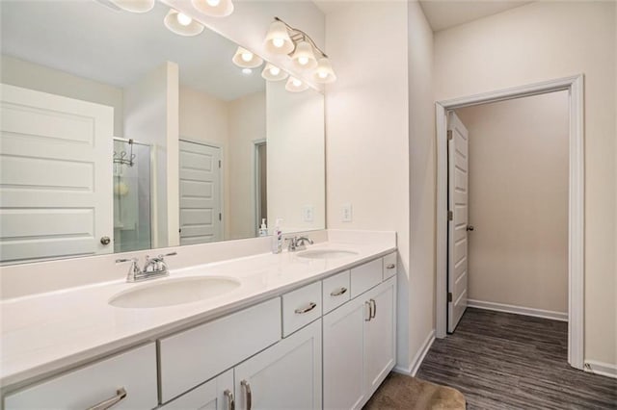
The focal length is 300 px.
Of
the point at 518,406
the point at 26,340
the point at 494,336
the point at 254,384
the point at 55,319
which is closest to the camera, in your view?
the point at 26,340

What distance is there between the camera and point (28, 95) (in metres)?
0.91

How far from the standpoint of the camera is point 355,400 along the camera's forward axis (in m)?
1.46

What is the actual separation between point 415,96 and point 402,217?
34.1 inches

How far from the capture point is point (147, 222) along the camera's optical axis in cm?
122

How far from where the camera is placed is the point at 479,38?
7.89 feet

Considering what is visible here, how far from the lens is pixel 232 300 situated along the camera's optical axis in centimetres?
82

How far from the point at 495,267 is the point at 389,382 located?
6.66ft

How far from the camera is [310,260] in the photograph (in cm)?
150

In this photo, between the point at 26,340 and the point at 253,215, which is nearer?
the point at 26,340

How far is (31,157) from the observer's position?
912 mm

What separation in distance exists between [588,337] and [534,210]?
1337 millimetres

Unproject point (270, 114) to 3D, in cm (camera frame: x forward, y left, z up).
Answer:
(190, 24, 58)

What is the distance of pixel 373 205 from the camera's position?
2.07 metres

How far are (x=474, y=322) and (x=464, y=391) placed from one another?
1.23 m

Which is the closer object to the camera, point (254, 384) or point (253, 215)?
point (254, 384)

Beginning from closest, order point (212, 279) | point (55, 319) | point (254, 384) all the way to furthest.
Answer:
point (55, 319) → point (254, 384) → point (212, 279)

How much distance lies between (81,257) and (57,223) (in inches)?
5.1

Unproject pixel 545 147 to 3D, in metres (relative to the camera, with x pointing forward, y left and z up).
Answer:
(2.94, -2.31, 0.56)

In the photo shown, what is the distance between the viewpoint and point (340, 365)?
1.35 m

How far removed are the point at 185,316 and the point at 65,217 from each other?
2.06 feet

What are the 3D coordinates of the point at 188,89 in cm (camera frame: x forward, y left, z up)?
(141, 56, 54)

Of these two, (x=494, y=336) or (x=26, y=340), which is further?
(x=494, y=336)
